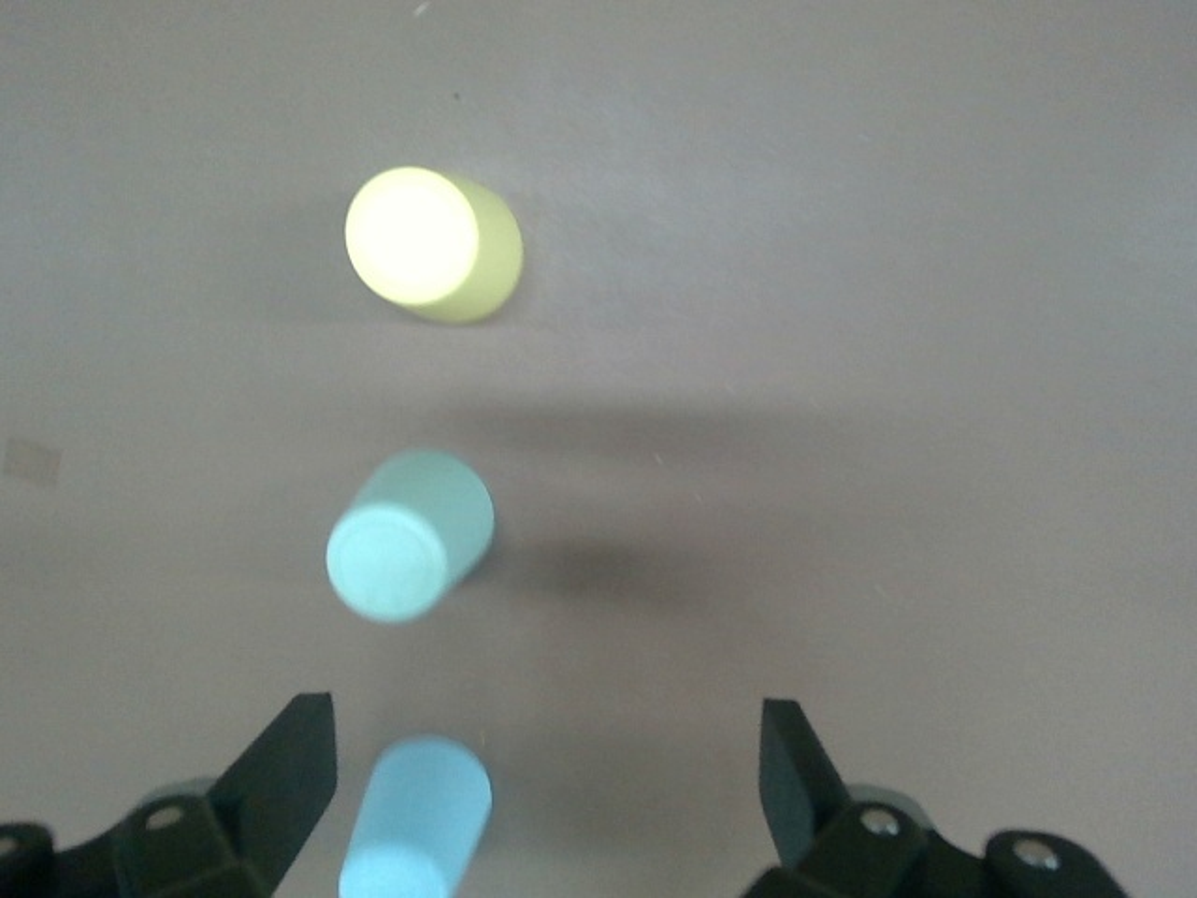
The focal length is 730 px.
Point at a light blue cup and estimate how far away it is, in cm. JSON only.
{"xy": [418, 524], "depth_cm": 32.2}
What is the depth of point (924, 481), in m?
0.406
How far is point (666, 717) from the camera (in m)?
0.436
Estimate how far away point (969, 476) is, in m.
0.406
